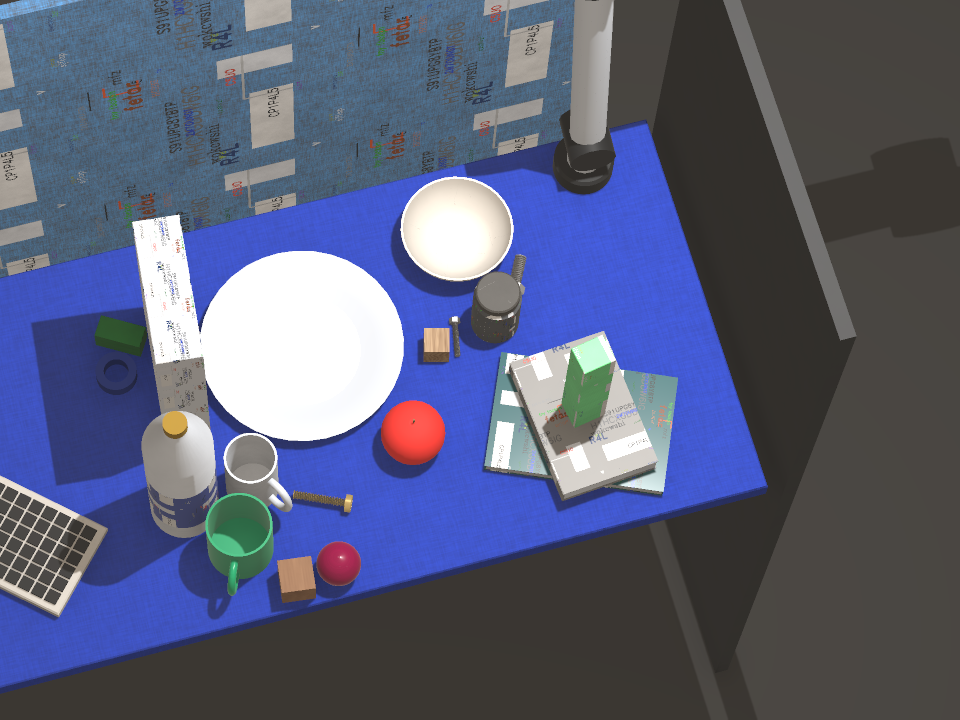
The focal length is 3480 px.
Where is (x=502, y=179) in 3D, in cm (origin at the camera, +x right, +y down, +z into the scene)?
(3.0, -24.1, 464.6)

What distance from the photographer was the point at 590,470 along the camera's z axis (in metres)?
4.458

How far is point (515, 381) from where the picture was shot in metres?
4.511

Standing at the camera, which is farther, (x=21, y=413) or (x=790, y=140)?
(x=790, y=140)

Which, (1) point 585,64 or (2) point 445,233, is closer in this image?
(1) point 585,64

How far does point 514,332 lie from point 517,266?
0.301 feet

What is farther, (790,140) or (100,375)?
(790,140)

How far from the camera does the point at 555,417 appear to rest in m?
4.482

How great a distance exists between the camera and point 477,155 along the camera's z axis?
5294mm

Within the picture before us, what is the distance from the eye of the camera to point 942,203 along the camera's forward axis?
561.0cm

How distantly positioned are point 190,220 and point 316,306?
699mm

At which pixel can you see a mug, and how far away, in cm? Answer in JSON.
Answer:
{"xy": [254, 470], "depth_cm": 448.1}

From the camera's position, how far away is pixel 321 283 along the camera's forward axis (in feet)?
15.000

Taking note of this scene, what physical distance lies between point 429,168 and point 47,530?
1103mm

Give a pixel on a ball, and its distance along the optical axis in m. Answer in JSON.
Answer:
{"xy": [338, 563], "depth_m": 4.387}

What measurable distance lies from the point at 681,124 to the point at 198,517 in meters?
0.820

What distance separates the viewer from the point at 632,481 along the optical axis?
14.711 feet

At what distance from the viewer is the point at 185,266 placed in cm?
427.2

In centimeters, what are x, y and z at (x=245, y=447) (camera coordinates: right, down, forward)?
(-29.8, 11.1, 442.5)
